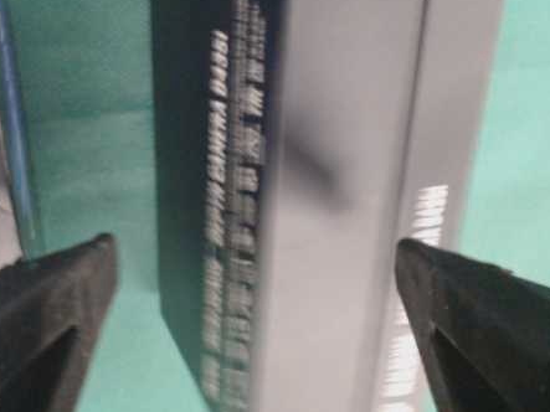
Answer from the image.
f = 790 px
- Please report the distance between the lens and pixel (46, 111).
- 24.3 centimetres.
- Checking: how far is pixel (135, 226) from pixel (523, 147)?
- 14.4 centimetres.
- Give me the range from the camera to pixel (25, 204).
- 19.2 centimetres.
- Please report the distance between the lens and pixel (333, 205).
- 17.4 centimetres.
